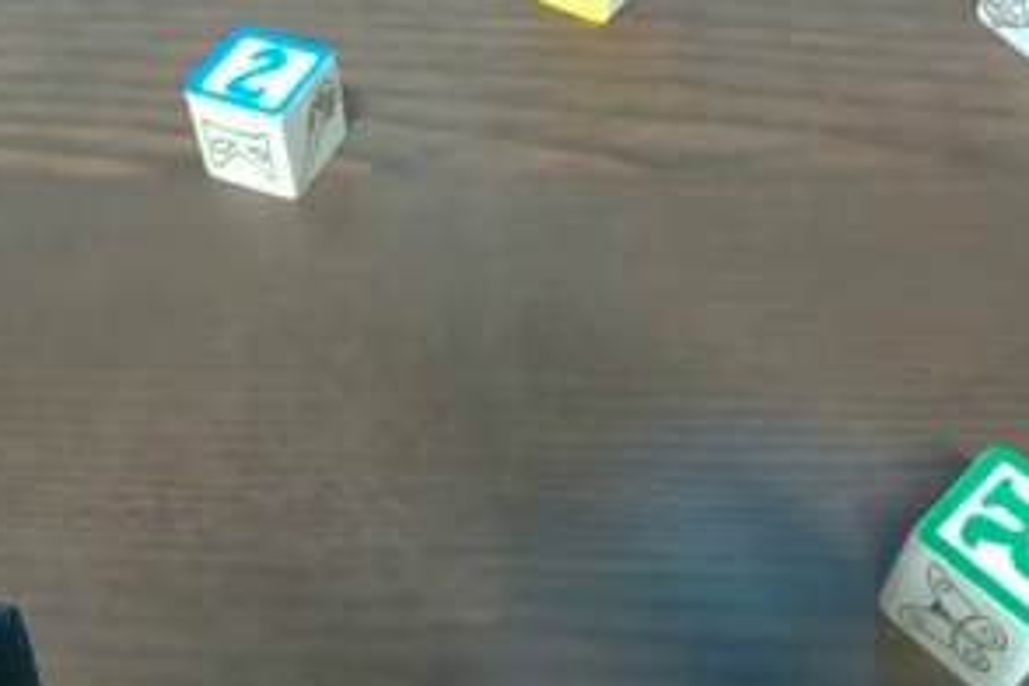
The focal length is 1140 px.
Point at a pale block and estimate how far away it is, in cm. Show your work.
Location: (264, 89)
Opposite edges: (187, 98), (346, 127)
Span in the image = sqrt((346 - 187)^2 + (127 - 98)^2) = 162 px
True span: about 4.3 cm
Distance from the camera = focal length * true span / span in the image = 1140 * 4.3 / 162 = 30.3 cm
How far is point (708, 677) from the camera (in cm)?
22.0
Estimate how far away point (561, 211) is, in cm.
30.4
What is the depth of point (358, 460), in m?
0.252
